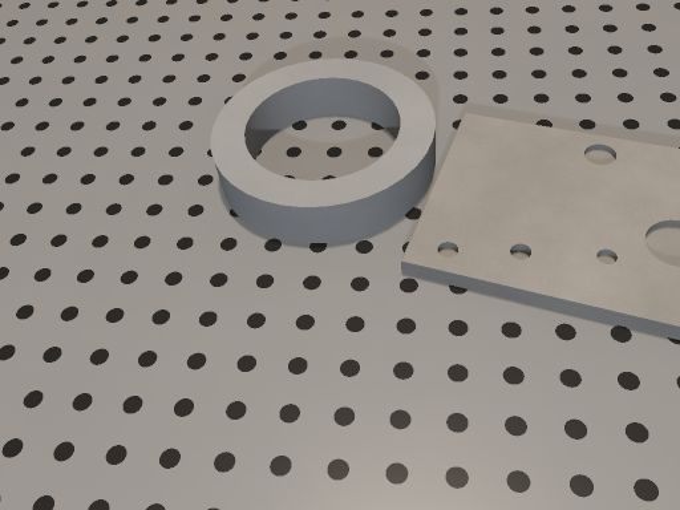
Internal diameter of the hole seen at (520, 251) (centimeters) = 1
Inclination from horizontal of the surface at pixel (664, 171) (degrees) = 0
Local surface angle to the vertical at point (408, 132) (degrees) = 90
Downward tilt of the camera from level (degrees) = 49
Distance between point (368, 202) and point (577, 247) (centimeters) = 9
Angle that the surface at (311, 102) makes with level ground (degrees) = 90
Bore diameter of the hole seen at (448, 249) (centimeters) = 1
